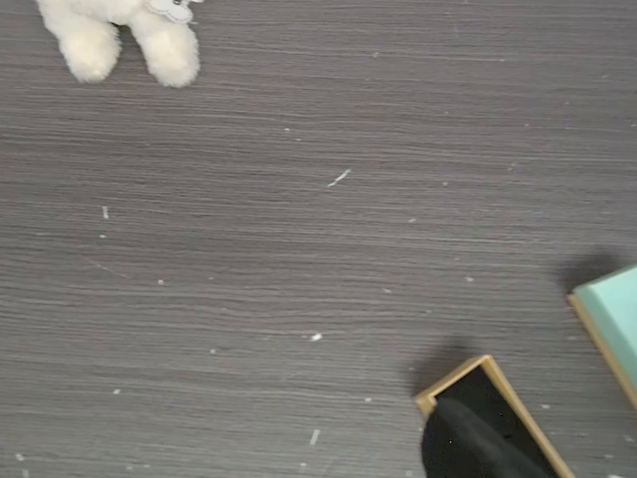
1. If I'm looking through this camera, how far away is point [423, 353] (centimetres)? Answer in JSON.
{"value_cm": 36.1}
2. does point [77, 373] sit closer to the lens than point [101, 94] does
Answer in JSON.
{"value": true}
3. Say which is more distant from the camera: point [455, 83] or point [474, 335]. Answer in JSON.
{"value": "point [455, 83]"}
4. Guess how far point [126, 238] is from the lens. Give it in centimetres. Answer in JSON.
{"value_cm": 33.1}
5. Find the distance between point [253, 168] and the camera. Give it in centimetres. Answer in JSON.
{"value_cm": 37.3}
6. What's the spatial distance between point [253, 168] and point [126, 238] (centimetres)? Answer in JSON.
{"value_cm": 11.3}
